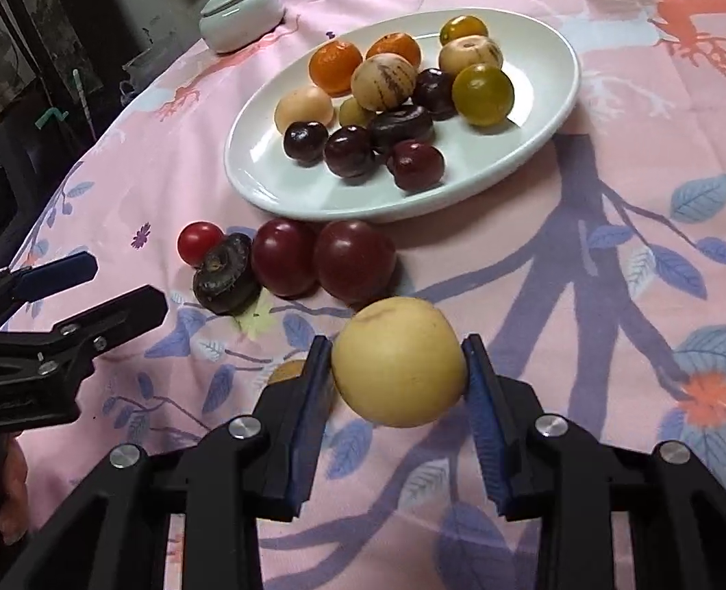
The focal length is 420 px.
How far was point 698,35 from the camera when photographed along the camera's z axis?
21.5cm

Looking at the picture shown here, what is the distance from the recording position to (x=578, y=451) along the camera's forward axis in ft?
0.222

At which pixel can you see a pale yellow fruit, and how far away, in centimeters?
(399, 360), 10.7 centimeters

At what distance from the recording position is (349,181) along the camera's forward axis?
0.258m

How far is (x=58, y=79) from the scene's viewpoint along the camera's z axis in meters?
1.364

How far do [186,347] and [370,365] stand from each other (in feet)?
0.540

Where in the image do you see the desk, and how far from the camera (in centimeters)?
(714, 177), 16.1 centimeters

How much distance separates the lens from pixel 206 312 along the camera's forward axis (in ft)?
0.803

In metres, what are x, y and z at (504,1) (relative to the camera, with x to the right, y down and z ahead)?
(0.150, -0.317, 0.357)

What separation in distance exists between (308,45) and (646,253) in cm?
44.9

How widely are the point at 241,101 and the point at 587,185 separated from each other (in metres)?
0.364

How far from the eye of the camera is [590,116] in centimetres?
22.2

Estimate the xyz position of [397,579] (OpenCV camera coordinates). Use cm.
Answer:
(1.0, 10.9, 13.3)

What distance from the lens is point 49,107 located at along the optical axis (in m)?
1.423

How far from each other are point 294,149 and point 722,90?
1.013ft

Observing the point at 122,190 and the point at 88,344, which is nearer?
the point at 88,344

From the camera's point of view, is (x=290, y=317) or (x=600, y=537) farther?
(x=290, y=317)

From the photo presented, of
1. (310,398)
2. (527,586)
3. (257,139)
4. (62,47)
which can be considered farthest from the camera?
(62,47)

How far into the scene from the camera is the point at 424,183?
217 millimetres
